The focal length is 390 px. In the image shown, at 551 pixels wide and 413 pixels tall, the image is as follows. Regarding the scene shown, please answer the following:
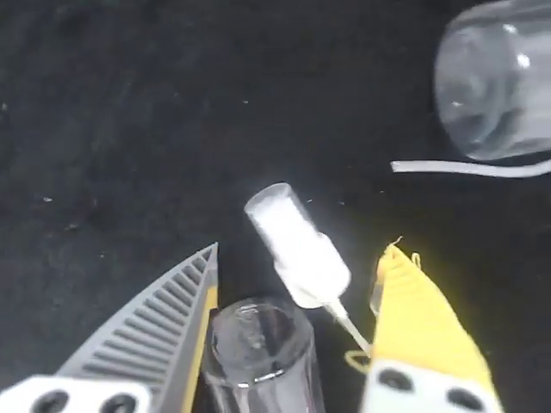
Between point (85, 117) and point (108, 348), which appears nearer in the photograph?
point (108, 348)

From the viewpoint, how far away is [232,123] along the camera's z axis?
0.130 metres

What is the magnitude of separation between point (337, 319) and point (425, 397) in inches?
3.60

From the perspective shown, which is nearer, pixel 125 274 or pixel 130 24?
pixel 130 24

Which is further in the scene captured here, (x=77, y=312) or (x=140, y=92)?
(x=77, y=312)

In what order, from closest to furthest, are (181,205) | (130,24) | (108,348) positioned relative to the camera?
(108,348) → (130,24) → (181,205)

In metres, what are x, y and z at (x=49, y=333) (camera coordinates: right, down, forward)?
(-0.085, 0.052, 0.154)

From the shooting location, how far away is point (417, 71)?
13.0cm

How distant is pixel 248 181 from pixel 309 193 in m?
0.023

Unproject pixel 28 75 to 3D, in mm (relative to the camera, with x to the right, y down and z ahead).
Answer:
(-71, -38, 119)

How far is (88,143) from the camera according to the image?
0.128 m

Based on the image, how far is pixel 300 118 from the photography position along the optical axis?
13.2 centimetres

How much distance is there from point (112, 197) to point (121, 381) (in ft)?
0.240

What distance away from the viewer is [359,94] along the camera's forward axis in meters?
0.131

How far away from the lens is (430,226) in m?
0.153

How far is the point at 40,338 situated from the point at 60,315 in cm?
1.4

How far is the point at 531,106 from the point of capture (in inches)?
3.98

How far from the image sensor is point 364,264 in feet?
0.515

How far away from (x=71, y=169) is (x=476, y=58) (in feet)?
0.413

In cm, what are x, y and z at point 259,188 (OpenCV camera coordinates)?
(-0.2, -0.4, 14.0)

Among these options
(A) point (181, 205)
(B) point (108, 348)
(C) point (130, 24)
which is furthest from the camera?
(A) point (181, 205)

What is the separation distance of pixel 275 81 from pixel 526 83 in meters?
0.069

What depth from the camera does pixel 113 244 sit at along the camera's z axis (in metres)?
0.143
